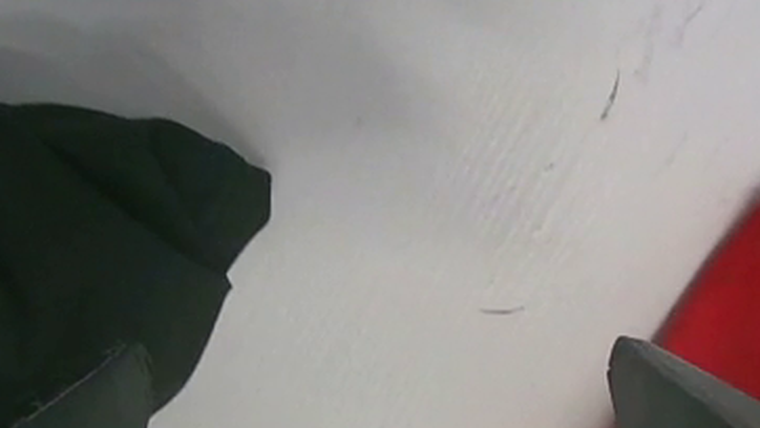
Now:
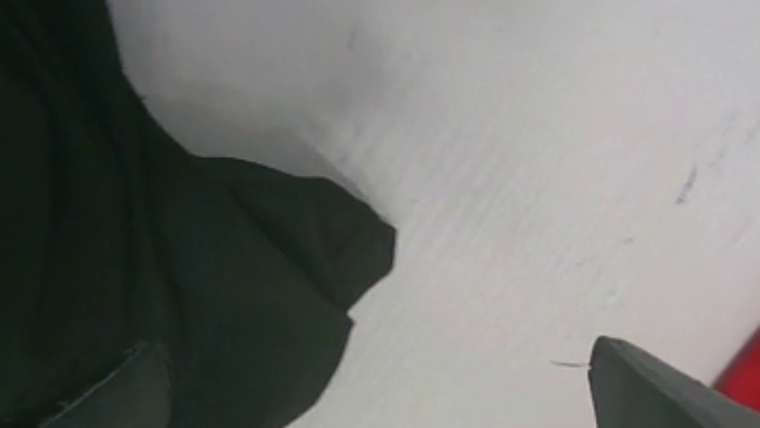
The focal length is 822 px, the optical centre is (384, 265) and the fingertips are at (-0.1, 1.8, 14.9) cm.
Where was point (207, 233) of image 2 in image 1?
[27, 195]
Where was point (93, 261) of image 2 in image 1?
out of view
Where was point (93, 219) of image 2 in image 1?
out of view
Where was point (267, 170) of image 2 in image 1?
[94, 115]
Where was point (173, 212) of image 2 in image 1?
out of view
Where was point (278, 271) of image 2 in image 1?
[122, 232]
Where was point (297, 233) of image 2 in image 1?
[143, 189]
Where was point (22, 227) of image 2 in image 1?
out of view
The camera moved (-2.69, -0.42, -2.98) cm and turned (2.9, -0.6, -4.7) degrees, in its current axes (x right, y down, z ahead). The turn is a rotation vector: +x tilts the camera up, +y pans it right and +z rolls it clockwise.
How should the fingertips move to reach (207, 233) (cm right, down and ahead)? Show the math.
In image 1: (27, 195)
Lens distortion: small
Corrected for the turn = (27, 195) rotated by (-2.9, 0.6, 4.7) degrees = (44, 209)
Shift in x = 44 - 207 = -163 px
Pixels from centre = 44 - 384 = -340 px
Depth = (focal length * move right - pixels from centre * move ahead) / shift = (822 * (-2.69) - (-340) * (-2.98)) / (-163) = (-2211.18 - 1013.2) / (-163) = -3224.38 / (-163) = 19.8 cm
Right of the camera = (x - centre x) * depth / focal length = (207 - 384) * 19.8 / 822 = -4.3 cm
Down from the camera = (y - centre y) * depth / focal length = (233 - 265) * 19.8 / 822 = -0.8 cm
From the fingertips = (right, down, depth) - fingertips = (-4.3, -0.8, 19.8) - (-0.1, 1.8, 14.9) = (-4.2, -2.6, 4.9) cm
Is that point where the fingertips would close? no
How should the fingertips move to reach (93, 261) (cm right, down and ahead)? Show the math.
In image 1: out of view, so can't triangulate
Estimated depth ≈ 17.7 cm
Right of the camera = (x - centre x) * depth / focal length = (93 - 384) * 17.7 / 822 = -6.3 cm
Down from the camera = (y - centre y) * depth / focal length = (261 - 265) * 17.7 / 822 = -0.1 cm
From the fingertips = (right, down, depth) - fingertips = (-6.3, -0.1, 17.7) - (-0.1, 1.8, 14.9) = (-6.2, -1.9, 2.8) cm
Is that point where the fingertips would close? no
